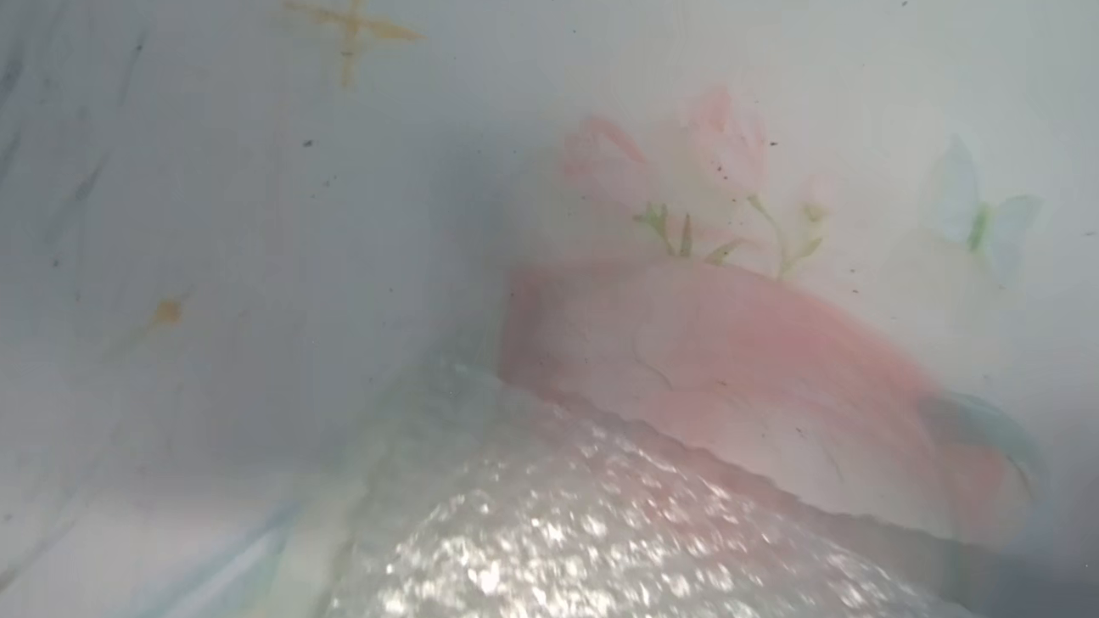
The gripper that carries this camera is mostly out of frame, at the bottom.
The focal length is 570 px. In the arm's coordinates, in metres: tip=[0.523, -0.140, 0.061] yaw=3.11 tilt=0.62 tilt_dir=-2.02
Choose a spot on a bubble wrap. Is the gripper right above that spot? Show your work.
Bubble wrap: pixel (554, 536)
Going straight down, the gripper lands at: (528, 532)
Offset right in the picture ≈ 0.006 m
Offset up in the picture ≈ -0.001 m
Picture right, in the arm's axes = (cos(yaw), sin(yaw)) = (cos(3.11), sin(3.11)) = (-1.000, 0.032)
Picture up, in the arm's axes = (-sin(yaw), cos(yaw)) = (-0.032, -1.000)
Move = offset right × picture right + offset up × picture up = 0.006 × (-1.000, 0.032) + (-0.001) × (-0.032, -1.000) = (-0.006, 0.001) m
Target = tip + move = (0.523, -0.140) + (-0.006, 0.001) = (0.517, -0.139) m
Length of the move = √((-0.006)² + 0.001²) = 0.006 m
Lined up (within 0.02 m)? 0.006 < 0.02, so yes
